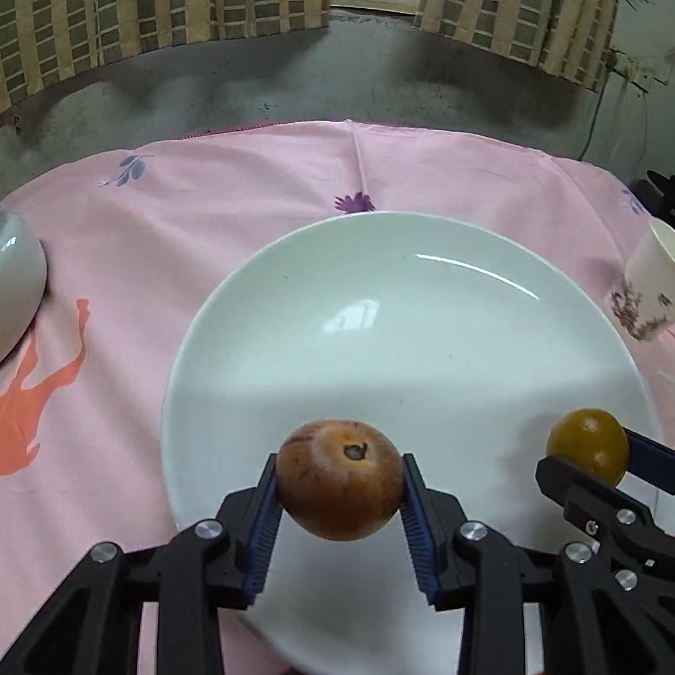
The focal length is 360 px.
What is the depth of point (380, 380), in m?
0.181
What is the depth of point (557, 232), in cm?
25.9
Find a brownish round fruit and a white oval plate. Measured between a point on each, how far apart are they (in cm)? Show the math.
Brownish round fruit: at (341, 473), depth: about 9.7 cm
White oval plate: at (432, 331), depth: about 19.9 cm
Gap across the image: about 7.3 cm
Depth gap = 19.9 - 9.7 = 10.2 cm
Distance = sqrt(gap across the image^2 + depth gap^2) = sqrt(7.3^2 + 10.2^2) = 12.5 cm
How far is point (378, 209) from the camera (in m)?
0.245
